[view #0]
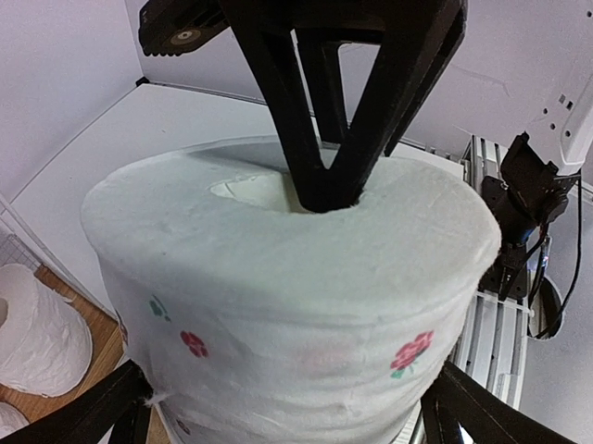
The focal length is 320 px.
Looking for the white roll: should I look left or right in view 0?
Left.
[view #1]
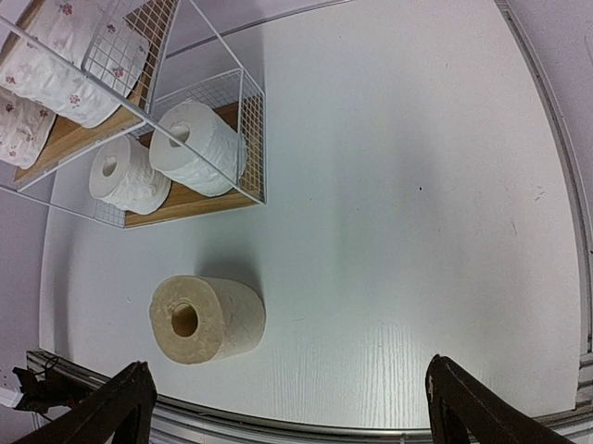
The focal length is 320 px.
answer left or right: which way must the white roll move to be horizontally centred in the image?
Right.
